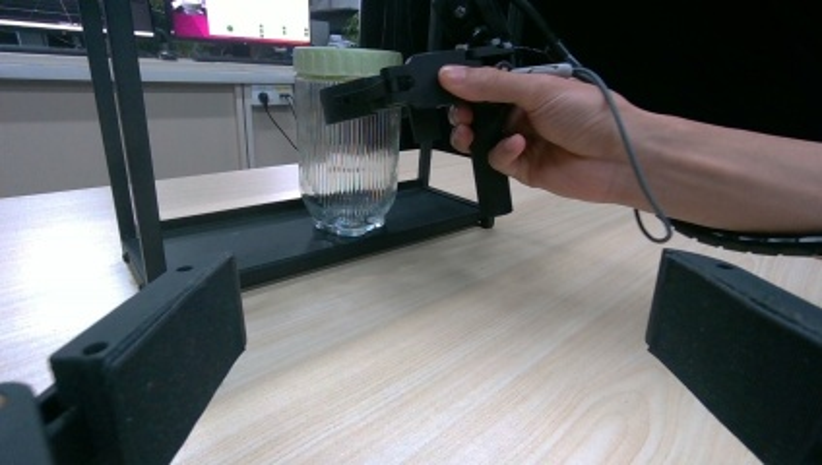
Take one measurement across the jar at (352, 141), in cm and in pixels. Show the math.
Actual size ≈ 7.5 cm
Opposite edges: (297, 141), (398, 141)
Apparent size = 398 - 297 = 101 px
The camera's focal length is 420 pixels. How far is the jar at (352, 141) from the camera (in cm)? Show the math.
Distance from the camera = focal length · actual size / apparent size = 420 · 7.5 / 101 = 31.2 cm
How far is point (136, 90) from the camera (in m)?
0.198
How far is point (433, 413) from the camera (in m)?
0.191
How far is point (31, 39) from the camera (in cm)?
159.5
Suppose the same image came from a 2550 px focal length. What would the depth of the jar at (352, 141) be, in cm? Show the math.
Distance from the camera = focal length · actual size / apparent size = 2550 · 7.5 / 101 = 189.4 cm
